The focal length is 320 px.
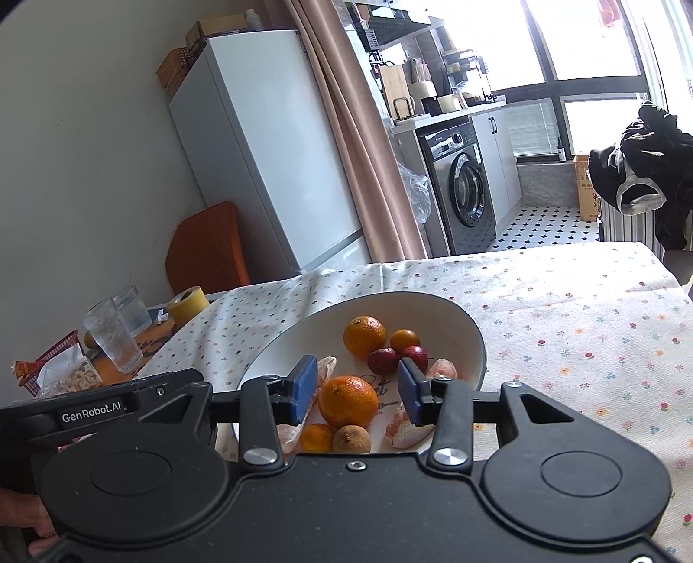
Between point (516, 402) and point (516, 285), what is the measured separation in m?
0.279

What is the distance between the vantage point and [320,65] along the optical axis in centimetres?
99.8

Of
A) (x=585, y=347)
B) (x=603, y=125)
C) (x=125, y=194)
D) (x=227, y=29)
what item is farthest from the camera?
(x=603, y=125)

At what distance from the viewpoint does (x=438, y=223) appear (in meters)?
1.609

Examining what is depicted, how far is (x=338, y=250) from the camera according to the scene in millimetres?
1171

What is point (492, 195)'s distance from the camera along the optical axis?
1967 mm

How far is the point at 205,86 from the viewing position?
0.856m

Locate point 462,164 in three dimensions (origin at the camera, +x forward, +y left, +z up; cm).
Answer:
(167.4, -60.0, 68.9)

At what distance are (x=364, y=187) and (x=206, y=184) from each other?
0.658m

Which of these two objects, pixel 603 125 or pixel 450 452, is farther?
pixel 603 125

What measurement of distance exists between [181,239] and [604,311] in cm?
138.5

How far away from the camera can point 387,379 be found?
0.262 metres

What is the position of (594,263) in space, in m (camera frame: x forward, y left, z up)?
(0.294, -0.271, 0.026)

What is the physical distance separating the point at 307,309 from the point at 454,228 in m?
1.424

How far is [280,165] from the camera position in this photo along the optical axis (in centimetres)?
97.5

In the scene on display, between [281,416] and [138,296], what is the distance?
714 mm

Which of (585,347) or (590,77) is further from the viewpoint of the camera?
(590,77)

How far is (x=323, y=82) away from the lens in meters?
1.017

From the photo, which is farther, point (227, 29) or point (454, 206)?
point (454, 206)

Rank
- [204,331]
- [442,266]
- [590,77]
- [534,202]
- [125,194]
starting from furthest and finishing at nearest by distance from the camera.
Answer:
1. [534,202]
2. [590,77]
3. [125,194]
4. [204,331]
5. [442,266]

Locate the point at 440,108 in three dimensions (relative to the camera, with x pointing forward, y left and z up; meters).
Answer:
(1.642, -0.490, 1.034)

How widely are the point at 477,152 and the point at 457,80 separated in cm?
92.5

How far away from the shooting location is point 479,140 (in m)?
1.816
